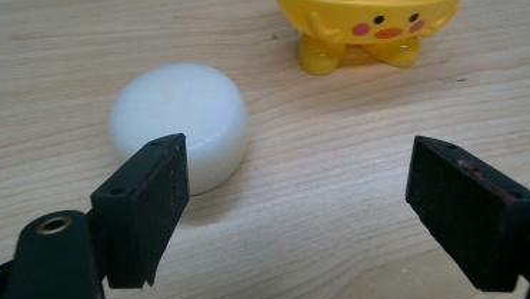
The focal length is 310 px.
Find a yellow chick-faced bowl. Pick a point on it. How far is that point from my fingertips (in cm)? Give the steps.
Where the fingertips would meet: at (295, 156), depth: about 11.4 cm
Yellow chick-faced bowl: at (372, 9), depth: about 16.6 cm
Forward = object depth - fingertip depth = 16.6 - 11.4 = 5.2 cm
Right of the fingertips: about 4.6 cm
Down from the fingertips: about -7.6 cm
Straight-line distance = sqrt(forward^2 + right^2 + down^2) = sqrt(5.2^2 + 4.6^2 + (-7.6)^2) = 10.3 cm
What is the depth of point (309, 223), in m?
0.151
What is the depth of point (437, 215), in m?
0.082
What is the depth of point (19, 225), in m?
0.144
